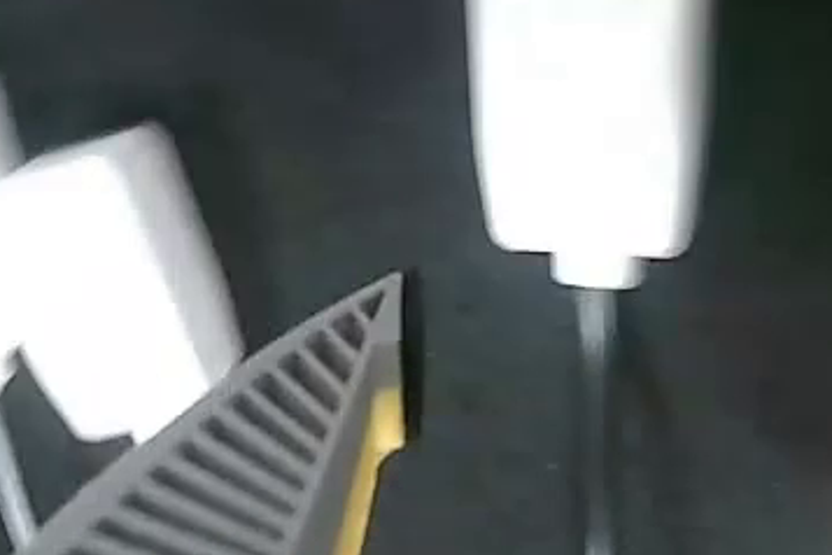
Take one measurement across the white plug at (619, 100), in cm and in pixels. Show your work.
Real size ≈ 3.7 cm
Edges: (474, 100), (707, 100)
Apparent size = 707 - 474 = 233 px
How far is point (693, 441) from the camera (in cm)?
18.3
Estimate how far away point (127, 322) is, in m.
0.180
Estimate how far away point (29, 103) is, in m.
0.197
